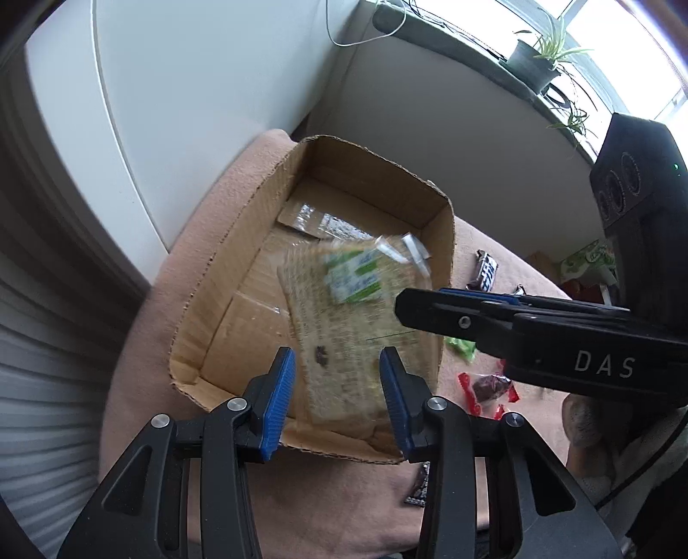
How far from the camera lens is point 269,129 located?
360mm

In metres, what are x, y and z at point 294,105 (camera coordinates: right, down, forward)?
(-0.084, -0.340, 0.409)

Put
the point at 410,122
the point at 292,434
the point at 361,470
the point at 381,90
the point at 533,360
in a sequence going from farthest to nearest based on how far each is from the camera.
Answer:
the point at 410,122, the point at 381,90, the point at 361,470, the point at 292,434, the point at 533,360

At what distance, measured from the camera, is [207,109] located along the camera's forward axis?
17.4 centimetres

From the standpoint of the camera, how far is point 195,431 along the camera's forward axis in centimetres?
6.4

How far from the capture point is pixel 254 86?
229 millimetres

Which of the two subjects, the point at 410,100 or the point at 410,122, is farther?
the point at 410,122

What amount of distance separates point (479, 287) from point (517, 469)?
0.274 metres

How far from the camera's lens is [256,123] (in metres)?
0.295

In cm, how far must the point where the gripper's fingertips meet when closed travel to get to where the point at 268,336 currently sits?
9.6

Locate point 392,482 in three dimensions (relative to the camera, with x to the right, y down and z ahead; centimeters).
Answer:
(4.9, 18.0, 18.9)

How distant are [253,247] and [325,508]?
0.236 meters

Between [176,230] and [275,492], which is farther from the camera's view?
[176,230]

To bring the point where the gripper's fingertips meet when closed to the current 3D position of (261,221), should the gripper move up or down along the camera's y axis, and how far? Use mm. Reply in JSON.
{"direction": "up", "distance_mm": 90}

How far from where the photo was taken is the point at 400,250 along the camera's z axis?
6.05 inches

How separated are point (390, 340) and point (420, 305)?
0.114ft

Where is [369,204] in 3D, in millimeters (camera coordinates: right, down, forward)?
(35, -95, 295)

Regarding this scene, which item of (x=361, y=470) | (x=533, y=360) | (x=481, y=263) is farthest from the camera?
(x=481, y=263)

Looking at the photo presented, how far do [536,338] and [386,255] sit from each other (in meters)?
0.096

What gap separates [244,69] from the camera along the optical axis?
7.35 inches

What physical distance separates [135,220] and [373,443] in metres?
0.253

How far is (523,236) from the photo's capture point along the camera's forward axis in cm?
82.2

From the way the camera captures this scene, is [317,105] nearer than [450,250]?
No

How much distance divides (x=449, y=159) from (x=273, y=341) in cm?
73.0

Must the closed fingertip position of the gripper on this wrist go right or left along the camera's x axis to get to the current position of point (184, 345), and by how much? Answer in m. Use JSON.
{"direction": "left", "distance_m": 0.098}

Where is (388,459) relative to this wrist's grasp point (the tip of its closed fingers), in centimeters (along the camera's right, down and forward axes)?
(3.3, 7.9, 1.3)

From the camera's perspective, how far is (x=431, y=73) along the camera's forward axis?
1.483ft
